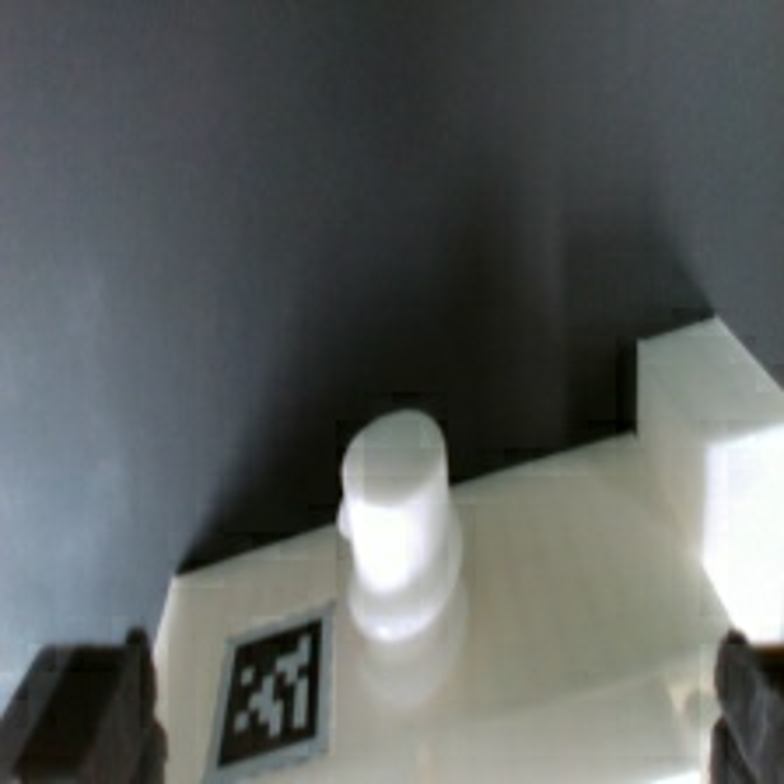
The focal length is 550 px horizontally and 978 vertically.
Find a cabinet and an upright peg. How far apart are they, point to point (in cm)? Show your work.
Cabinet: pixel (561, 526), depth ≈ 12.7 cm
Upright peg: pixel (397, 526), depth ≈ 9.8 cm
Difference in the image plane ≈ 3.8 cm
Depth difference = 12.7 - 9.8 = 2.9 cm
Straight-line distance = √(difference in the image plane² + depth difference²) = √(3.8² + 2.9²) = 4.8 cm
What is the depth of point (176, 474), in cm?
13.6
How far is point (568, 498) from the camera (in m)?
0.132
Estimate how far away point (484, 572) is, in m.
0.123
